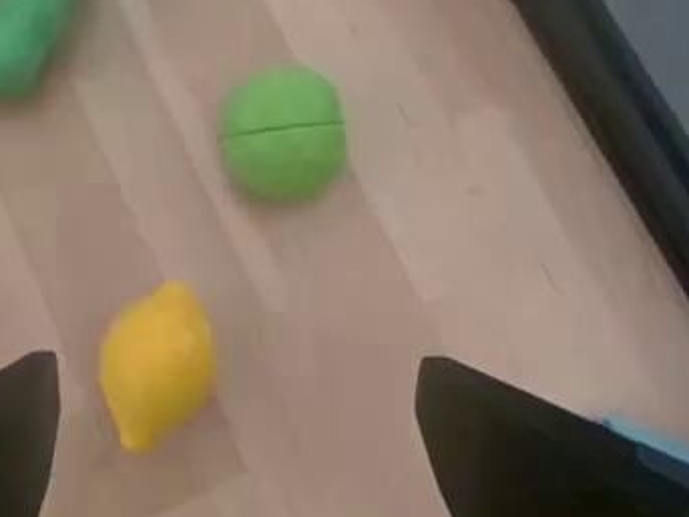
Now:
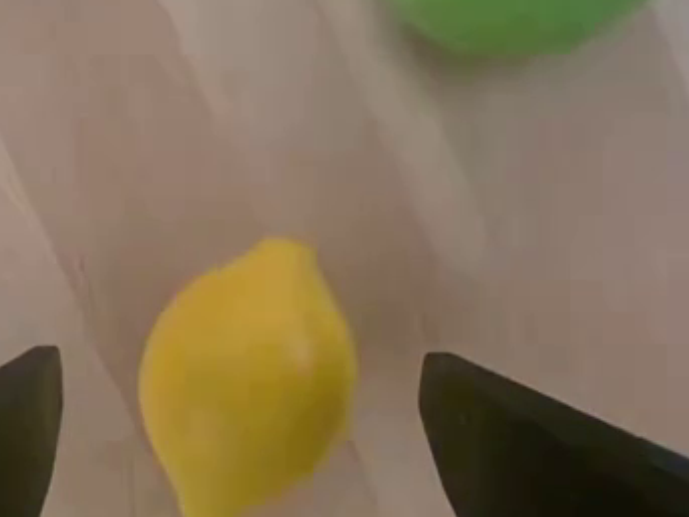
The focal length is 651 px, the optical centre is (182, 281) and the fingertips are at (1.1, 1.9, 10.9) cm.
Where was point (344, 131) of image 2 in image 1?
[212, 242]
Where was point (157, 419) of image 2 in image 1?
[109, 385]
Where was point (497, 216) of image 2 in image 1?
[294, 286]
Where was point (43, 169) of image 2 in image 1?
[43, 258]
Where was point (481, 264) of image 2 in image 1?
[286, 312]
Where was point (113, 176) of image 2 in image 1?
[84, 263]
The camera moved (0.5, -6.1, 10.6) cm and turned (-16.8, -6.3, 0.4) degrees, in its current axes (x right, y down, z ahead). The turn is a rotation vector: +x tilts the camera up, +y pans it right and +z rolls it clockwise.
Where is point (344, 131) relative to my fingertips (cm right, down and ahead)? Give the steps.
Match in image 1: (212, 242)
Lens distortion: small
With the camera's turn undone = (212, 242) rotated by (16.8, 6.3, -0.4) degrees = (288, 39)
Disparity in y = 39 − 131 = -92 px
Pixels from centre = 39 − 281 = -242 px
Depth = (focal length × move down − pixels from centre × move ahead) ÷ disparity = (651 × (-6.1) − (-242) × 10.6) ÷ (-92) = (-3971.1 − (-2565.2)) ÷ (-92) = -1405.9 ÷ (-92) = 15.3 cm
Right of the camera = (x − centre x) × depth ÷ focal length = (344 − 182) × 15.3 ÷ 651 = 3.8 cm
Down from the camera = (y − centre y) × depth ÷ focal length = (131 − 281) × 15.3 ÷ 651 = -3.5 cm
Offset = (right, down, depth) − fingertips = (3.8, -3.5, 15.3) − (1.1, 1.9, 10.9) = (2.7, -5.4, 4.4) cm
Would closing now pinch that exact spot? no
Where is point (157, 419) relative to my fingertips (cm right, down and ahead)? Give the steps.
Match in image 1: (109, 385)
Lens distortion: small
With the camera's turn undone = (109, 385) rotated by (16.8, 6.3, -0.4) degrees = (182, 193)
Disparity in y = 193 − 419 = -226 px
Pixels from centre = 193 − 281 = -88 px
Depth = (focal length × move down − pixels from centre × move ahead) ÷ disparity = (651 × (-6.1) − (-88) × 10.6) ÷ (-226) = (-3971.1 − (-932.8)) ÷ (-226) = -3038.3 ÷ (-226) = 13.4 cm
Right of the camera = (x − centre x) × depth ÷ focal length = (157 − 182) × 13.4 ÷ 651 = -0.5 cm
Down from the camera = (y − centre y) × depth ÷ focal length = (419 − 281) × 13.4 ÷ 651 = 2.8 cm
Offset = (right, down, depth) − fingertips = (-0.5, 2.8, 13.4) − (1.1, 1.9, 10.9) = (-1.6, 0.9, 2.5) cm
Would closing now pinch that exact spot? no
